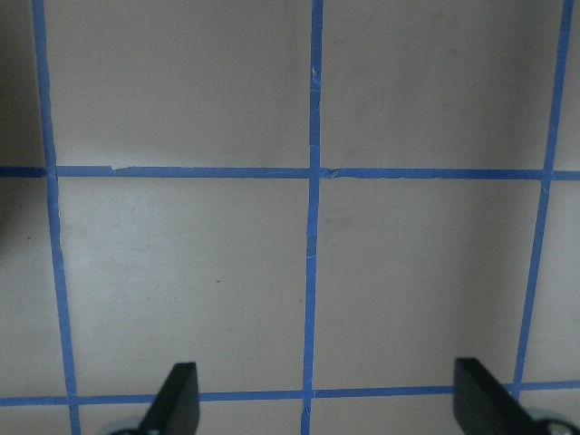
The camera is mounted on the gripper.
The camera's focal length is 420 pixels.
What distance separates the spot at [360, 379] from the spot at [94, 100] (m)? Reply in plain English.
Measured in 3D, the distance from the spot at [360, 379] to the spot at [94, 100] is 0.402 metres.
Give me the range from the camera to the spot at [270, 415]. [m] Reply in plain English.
The distance from the camera to the spot at [270, 415] is 0.478 metres.
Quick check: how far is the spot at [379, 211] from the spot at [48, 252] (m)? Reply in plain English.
The real-world distance between the spot at [379, 211] and the spot at [48, 252] is approximately 0.338 metres.
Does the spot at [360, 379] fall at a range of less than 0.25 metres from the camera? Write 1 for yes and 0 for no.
0
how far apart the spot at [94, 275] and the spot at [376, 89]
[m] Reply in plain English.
The segment joining the spot at [94, 275] and the spot at [376, 89] has a length of 0.339 metres.
